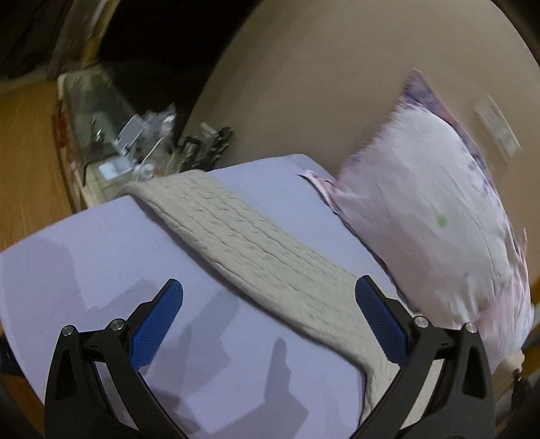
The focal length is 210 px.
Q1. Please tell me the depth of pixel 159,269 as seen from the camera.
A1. Approx. 125 millimeters

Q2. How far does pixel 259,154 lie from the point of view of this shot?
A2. Approx. 571 millimeters

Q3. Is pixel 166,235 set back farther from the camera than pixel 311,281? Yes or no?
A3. No

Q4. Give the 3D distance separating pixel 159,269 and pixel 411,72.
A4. Approx. 582 millimeters

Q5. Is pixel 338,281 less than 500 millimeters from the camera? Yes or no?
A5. Yes

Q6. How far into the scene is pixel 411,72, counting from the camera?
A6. Approx. 303 millimeters

